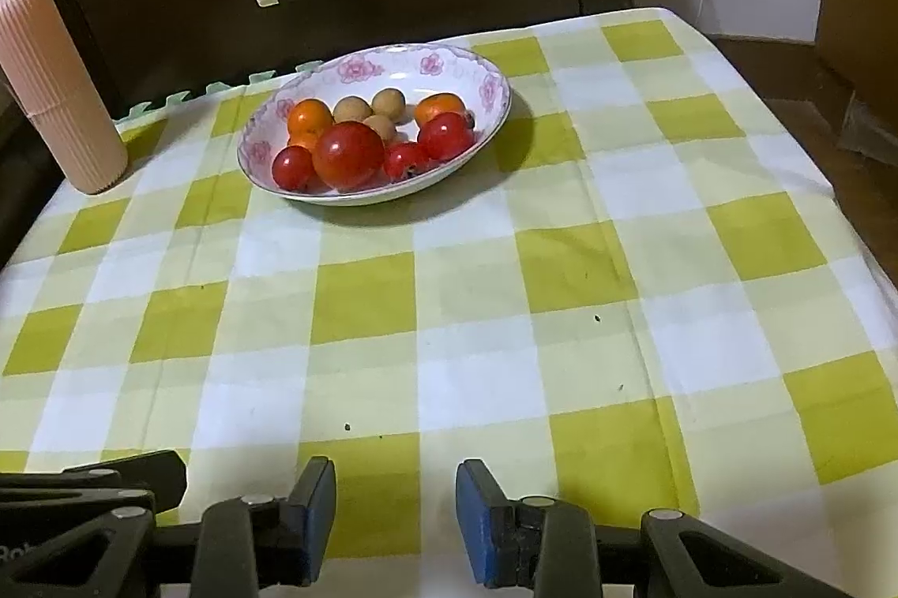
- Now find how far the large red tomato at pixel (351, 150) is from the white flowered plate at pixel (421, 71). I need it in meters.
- Roughly 0.126 meters.
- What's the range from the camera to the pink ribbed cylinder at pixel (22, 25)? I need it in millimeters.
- Estimated at 309 millimeters.
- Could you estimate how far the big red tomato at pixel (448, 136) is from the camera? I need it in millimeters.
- I'd estimate 330 millimeters.
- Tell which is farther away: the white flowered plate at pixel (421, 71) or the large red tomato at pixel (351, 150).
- It would be the white flowered plate.
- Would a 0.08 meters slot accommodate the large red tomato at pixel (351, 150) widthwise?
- Yes
